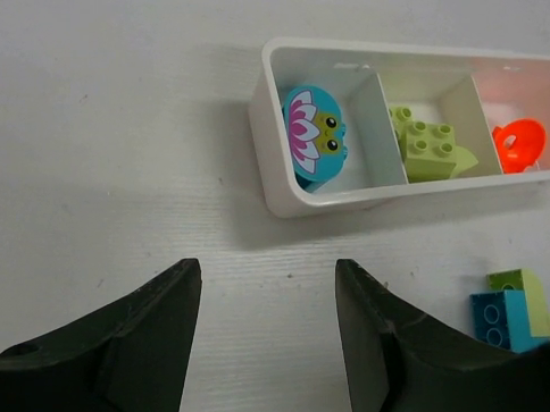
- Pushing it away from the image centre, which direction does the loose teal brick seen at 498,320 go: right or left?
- Right.
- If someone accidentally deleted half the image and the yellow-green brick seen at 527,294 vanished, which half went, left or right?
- Right.
